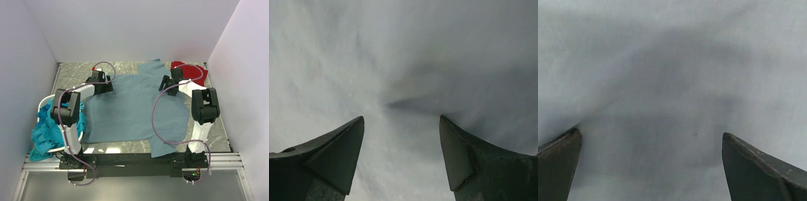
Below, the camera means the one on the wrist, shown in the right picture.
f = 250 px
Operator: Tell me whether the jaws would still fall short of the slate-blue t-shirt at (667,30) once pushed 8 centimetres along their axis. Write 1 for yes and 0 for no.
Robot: 0
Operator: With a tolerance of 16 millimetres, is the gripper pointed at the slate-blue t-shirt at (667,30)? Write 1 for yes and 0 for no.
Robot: 0
